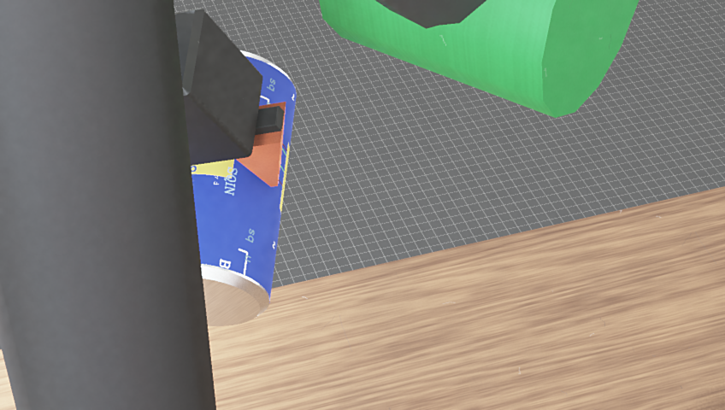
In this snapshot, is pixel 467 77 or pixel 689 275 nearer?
pixel 467 77

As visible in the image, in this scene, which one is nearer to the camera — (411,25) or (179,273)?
(179,273)

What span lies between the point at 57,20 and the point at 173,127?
0.052 metres

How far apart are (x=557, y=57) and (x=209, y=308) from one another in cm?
28.1

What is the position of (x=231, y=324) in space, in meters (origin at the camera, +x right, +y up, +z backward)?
(-0.063, -0.057, -0.676)

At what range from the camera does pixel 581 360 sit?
83.6 centimetres

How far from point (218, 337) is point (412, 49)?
0.428 meters

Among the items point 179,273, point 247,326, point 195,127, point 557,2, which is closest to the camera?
point 179,273

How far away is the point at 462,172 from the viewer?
6.515ft

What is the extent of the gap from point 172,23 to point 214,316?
34.9 cm

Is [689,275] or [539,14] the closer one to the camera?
[539,14]

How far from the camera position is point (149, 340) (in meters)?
0.375

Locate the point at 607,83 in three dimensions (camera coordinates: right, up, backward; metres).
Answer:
(0.374, 0.186, -2.152)

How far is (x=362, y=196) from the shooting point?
1.945 meters

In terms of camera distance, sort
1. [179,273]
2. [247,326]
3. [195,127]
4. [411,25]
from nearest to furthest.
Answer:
[179,273]
[411,25]
[195,127]
[247,326]

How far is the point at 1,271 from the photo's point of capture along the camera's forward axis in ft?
1.179

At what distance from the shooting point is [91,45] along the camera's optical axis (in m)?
0.312

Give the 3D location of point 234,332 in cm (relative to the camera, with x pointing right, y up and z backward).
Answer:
(-7.7, -7.7, -85.2)

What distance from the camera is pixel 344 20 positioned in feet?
1.521

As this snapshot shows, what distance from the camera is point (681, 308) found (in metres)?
0.869

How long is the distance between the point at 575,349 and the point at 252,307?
0.261m

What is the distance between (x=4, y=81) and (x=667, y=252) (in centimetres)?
65.9

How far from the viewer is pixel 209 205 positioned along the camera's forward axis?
25.27 inches
